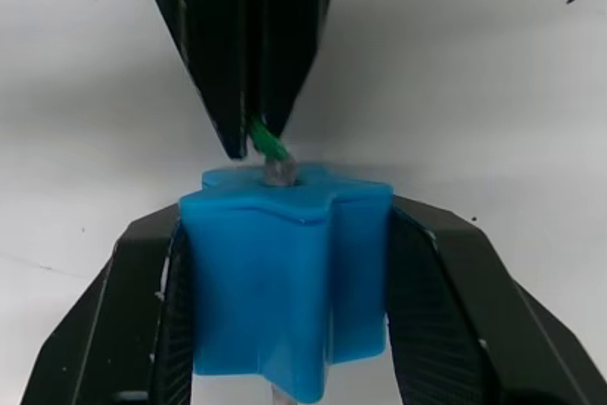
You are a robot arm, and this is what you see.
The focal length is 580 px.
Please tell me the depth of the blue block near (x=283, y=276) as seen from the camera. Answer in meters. 0.08m
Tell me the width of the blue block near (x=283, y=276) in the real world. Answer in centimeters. 3cm
